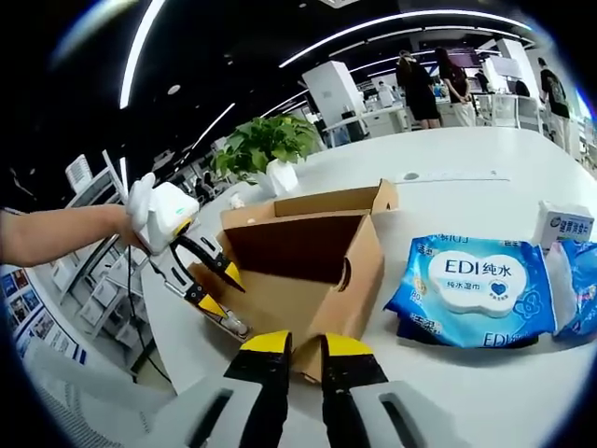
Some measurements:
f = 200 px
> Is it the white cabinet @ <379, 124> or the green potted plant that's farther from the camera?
white cabinet
